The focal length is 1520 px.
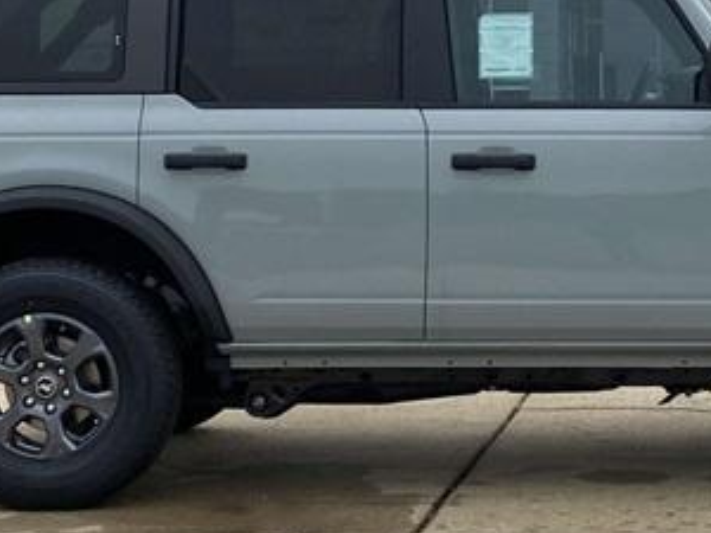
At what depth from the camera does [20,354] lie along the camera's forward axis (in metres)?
5.59

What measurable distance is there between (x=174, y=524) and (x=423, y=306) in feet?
3.82

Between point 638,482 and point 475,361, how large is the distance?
3.22 ft

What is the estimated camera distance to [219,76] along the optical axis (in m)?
5.50

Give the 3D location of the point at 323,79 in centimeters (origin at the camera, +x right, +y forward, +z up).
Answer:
(-11, 546, 67)

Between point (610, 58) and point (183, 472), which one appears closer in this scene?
point (610, 58)

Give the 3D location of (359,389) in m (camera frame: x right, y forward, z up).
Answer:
(0.02, 5.79, -0.46)

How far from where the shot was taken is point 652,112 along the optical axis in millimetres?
5255

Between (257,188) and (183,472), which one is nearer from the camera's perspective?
(257,188)

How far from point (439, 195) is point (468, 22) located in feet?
2.16

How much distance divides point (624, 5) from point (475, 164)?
31.6 inches

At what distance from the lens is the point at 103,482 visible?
5541 millimetres

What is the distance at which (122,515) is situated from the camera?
5657 mm

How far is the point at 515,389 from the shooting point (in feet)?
18.3

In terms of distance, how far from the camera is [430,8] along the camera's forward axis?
5.43 m

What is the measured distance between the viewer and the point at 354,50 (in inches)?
215

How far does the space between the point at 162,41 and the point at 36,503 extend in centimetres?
170

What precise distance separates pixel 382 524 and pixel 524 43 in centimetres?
177

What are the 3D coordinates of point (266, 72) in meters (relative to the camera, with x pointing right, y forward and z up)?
(-0.32, 5.49, 0.70)

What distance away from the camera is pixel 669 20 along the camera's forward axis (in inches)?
210
